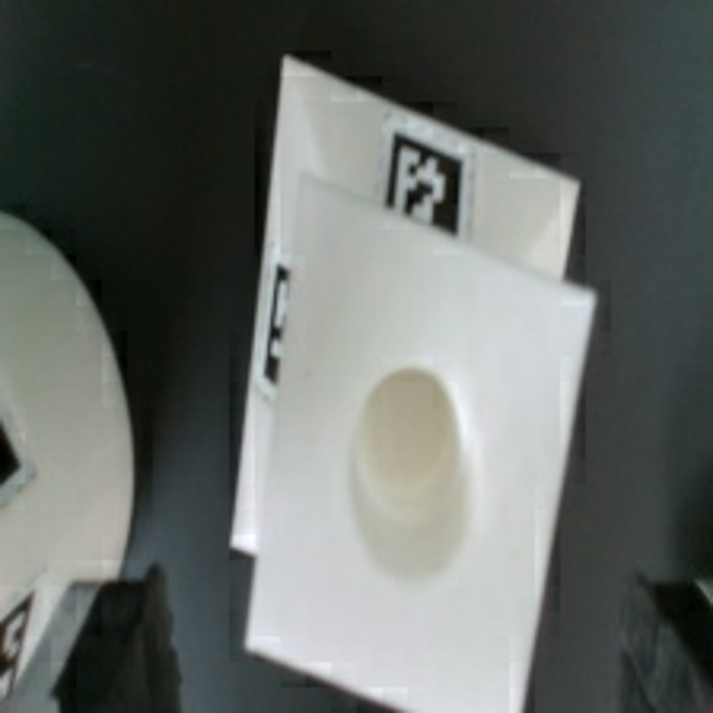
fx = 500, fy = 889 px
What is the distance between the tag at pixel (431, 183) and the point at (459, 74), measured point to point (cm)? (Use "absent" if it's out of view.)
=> approx 2.6 cm
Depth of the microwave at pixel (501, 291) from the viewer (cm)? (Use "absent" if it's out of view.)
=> absent
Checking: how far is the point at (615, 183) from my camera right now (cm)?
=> It's about 15.4 cm away.
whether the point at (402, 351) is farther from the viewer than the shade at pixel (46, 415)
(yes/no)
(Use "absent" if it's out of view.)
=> No
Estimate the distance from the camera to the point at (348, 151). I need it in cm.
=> Depth: 14.4 cm.
